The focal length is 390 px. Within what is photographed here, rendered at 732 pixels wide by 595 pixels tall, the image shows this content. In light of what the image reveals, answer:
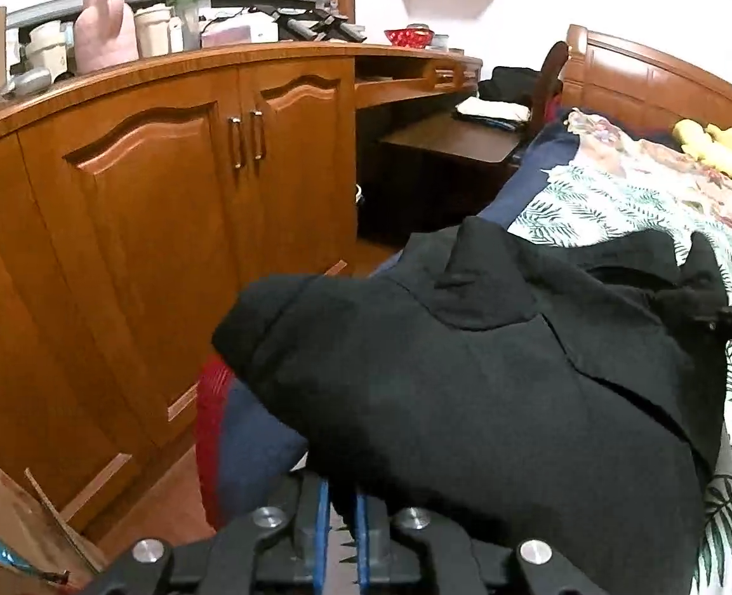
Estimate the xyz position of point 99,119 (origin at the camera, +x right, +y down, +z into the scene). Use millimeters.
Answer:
(-347, -252, 393)

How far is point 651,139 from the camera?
1.23 metres

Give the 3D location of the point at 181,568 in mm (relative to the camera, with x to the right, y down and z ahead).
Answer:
(-36, 52, 56)

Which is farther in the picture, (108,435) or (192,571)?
(108,435)

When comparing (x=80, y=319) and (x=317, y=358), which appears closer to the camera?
(x=317, y=358)

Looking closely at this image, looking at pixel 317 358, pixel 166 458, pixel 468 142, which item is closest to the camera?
pixel 317 358

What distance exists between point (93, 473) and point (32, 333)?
287mm

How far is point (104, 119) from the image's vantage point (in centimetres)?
39.9

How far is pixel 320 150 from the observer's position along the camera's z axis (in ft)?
2.78

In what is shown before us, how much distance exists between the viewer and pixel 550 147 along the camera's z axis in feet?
3.24

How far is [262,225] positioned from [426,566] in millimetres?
760

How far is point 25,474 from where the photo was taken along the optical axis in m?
0.37

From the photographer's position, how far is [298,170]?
2.639 feet

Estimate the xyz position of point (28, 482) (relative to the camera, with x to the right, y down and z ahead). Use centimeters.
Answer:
(-51.6, 26.5, 37.4)

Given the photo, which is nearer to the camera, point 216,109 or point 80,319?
point 80,319

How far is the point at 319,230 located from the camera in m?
0.95

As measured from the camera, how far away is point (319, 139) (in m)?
0.83

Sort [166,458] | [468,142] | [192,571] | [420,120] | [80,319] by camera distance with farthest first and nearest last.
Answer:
1. [420,120]
2. [468,142]
3. [166,458]
4. [80,319]
5. [192,571]

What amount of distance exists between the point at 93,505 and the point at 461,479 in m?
0.71

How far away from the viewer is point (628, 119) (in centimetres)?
135.8

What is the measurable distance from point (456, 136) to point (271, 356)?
1306 millimetres

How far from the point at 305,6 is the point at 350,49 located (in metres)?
0.71

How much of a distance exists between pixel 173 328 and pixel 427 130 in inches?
42.97
